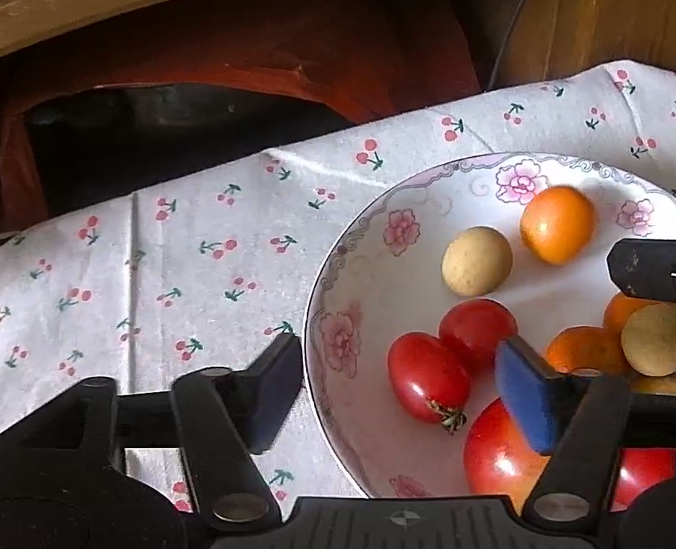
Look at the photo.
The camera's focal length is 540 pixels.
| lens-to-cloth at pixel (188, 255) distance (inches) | 10.0 |
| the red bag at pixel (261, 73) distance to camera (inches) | 11.0 |
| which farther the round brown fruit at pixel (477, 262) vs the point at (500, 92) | point at (500, 92) |
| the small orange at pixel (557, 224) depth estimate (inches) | 8.0 |
